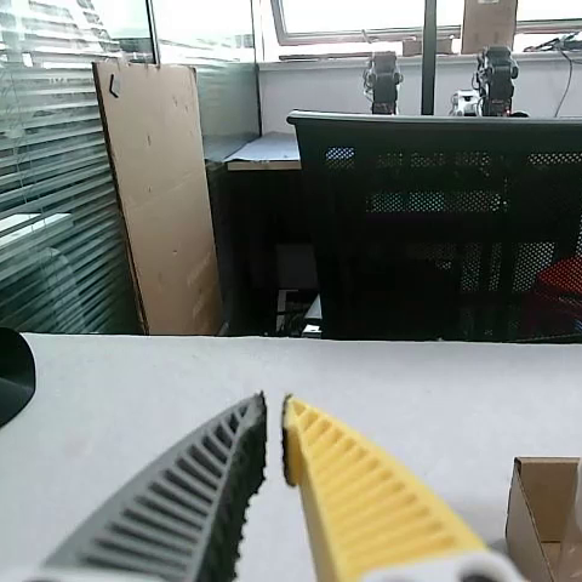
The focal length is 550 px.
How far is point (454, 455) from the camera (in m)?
0.346
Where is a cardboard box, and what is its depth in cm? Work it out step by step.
Position in the image: (490, 18)
Edges: (462, 27), (514, 27)
Size in pixels = 514 - 462 = 52 px
Real size ≈ 14.3 cm
Distance = focal length · real size / size in pixels = 550 · 14.3 / 52 = 151.2 cm
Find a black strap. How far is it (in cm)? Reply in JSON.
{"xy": [5, 388], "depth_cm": 41.4}
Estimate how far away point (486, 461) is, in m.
0.343
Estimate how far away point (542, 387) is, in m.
0.406
